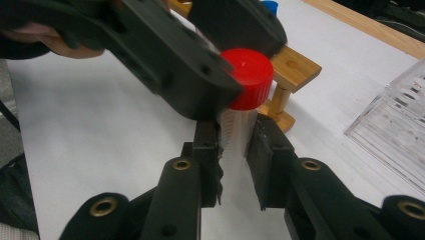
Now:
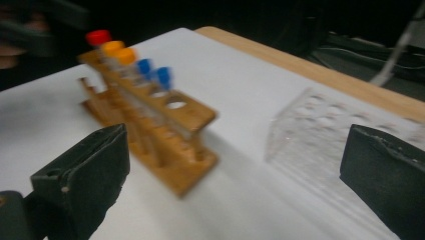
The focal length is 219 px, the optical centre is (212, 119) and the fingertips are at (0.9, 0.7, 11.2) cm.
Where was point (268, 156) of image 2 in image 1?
[352, 130]
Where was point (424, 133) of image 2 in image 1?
out of view
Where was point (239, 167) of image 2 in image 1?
[313, 136]
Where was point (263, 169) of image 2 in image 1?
[341, 142]
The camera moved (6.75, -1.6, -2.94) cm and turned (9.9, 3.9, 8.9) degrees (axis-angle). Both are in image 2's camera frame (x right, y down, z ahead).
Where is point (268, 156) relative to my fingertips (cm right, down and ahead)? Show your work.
Match in image 1: (352, 130)
Lens distortion: small
With the camera's turn undone = (352, 130) rotated by (-9.9, -3.9, -8.9) degrees = (337, 147)
Shift in x = 337 − 268 = 69 px
Pixels from centre = 337 − 212 = 125 px
Depth = (focal length × move right − pixels from centre × move ahead) ÷ shift = (219 × 6.75 − 125 × (-2.94)) ÷ 69 = (1478.25 − (-367.5)) ÷ 69 = 1845.75 ÷ 69 = 26.8 cm
Right of the camera = (x − centre x) × depth ÷ focal length = (268 − 212) × 26.8 ÷ 219 = 6.9 cm
Down from the camera = (y − centre y) × depth ÷ focal length = (156 − 119) × 26.8 ÷ 219 = 4.5 cm
Offset = (right, down, depth) − fingertips = (6.9, 4.5, 26.8) − (0.9, 0.7, 11.2) = (6.0, 3.8, 15.6) cm
Between the fingers? no
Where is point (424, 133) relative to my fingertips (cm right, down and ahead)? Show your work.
Match in image 1: out of view, so can't triangulate
Depth by eye ≈ 18.8 cm
Right of the camera ≈ 18.4 cm
Down from the camera ≈ 1.2 cm
Offset = (right, down, depth) − fingertips = (18.4, 1.2, 18.8) − (0.9, 0.7, 11.2) = (17.5, 0.5, 7.6) cm
Between the fingers? no
